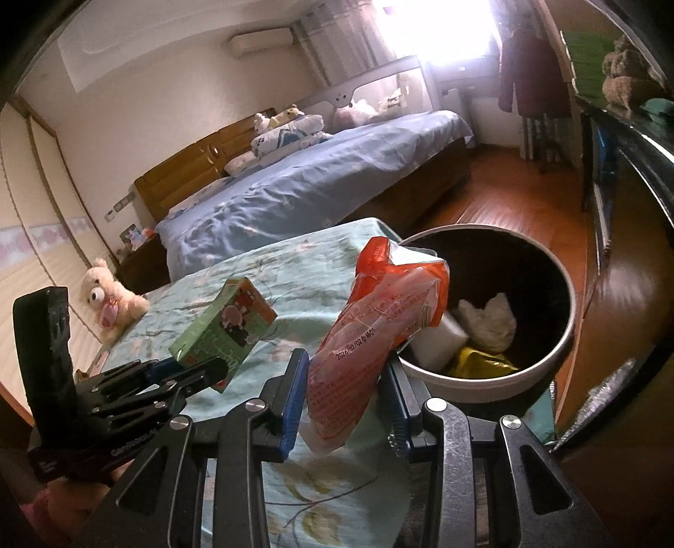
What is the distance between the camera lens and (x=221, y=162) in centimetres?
228.7

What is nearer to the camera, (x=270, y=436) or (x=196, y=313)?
(x=270, y=436)

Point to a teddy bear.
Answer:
(110, 295)

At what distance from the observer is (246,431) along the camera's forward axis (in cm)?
6.4

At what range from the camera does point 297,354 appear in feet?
0.363

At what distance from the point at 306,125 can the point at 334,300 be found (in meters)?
1.850

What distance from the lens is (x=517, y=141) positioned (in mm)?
1670

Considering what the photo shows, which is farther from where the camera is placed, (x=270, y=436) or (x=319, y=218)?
(x=319, y=218)

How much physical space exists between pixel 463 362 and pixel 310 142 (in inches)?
76.03

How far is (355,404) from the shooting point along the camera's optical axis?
0.345 feet

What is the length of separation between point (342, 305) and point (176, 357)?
0.188 metres

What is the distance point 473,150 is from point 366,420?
106.53 inches

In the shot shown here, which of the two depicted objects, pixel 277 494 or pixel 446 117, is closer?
pixel 277 494

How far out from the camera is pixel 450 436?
6.1cm

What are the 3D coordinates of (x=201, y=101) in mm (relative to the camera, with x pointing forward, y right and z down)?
(1967, -1533, -2057)

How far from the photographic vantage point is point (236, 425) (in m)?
0.066

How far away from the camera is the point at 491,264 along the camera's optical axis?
27.2 centimetres

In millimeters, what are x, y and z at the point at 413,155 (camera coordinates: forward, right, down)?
(1061, 329, -623)
